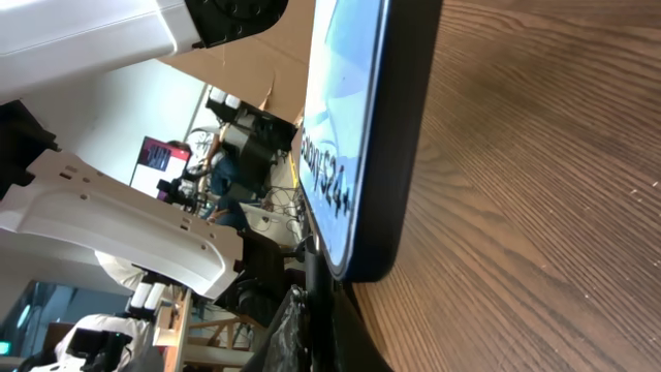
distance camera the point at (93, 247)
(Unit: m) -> 0.294 meters
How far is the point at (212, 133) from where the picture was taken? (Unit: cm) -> 378.3 centimeters
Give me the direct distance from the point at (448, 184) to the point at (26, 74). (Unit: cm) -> 35.6 centimeters
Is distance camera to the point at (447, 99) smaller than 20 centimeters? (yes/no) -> no
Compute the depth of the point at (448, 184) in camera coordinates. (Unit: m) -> 0.355 meters
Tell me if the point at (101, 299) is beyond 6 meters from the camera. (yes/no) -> no
